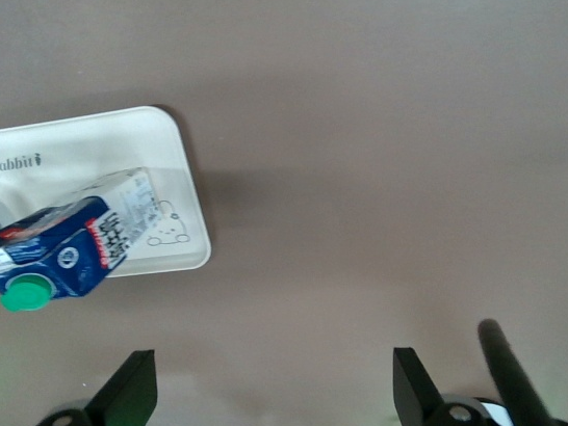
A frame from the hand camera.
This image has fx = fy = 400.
Q1. How much distance separates the camera from point <47, 404> in cm? Roughly is fine. Don't use digits.
A1. seventy-one centimetres

Q2. depth check: point <79, 29> vs point <536, 356>, which is farther
A2. point <536, 356>

Q3. Need depth of point <243, 37> from the camera. Report lengths in cm. Roughly is fine. Don't use digits.
A3. forty-three centimetres

Q4. Checking: how far is point <243, 37> from point <241, 27> in cm? Roughly is fine. Don't use digits.
A4. one centimetre

Q5. How far off is point <357, 184> from point <79, 29> in cm? Roughly is fine. Don't use digits.
A5. thirty-six centimetres

Q6. How far away does point <241, 27> sit from the point where this was shot in cm? Roughly is fine. Don't use digits.
A6. forty-two centimetres

Q7. Need depth of point <357, 184> from the camera. Report lengths in cm. Roughly is fine. Don't use digits.
A7. forty-eight centimetres

